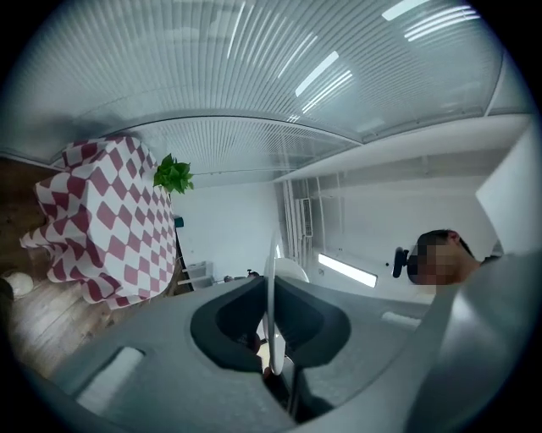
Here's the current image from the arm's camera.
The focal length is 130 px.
(1) Is the spot at pixel <179, 268> nearer the camera than the spot at pixel <312, 254>, or is it the reverse?
Solution: the spot at pixel <179, 268>
(2) Please determine how far apart the spot at pixel <312, 254> and the spot at pixel <327, 245> are.
Solution: 0.61 m
(3) Find the real distance, not the image one, between the spot at pixel <179, 268> and the spot at pixel <367, 242>.
Solution: 3.92 m
(4) More than 0.85 m between the camera and the spot at pixel <217, 109>?
Solution: no
(5) How far do you reckon the spot at pixel <343, 247> is from the spot at pixel <320, 167>?
Solution: 1.83 m
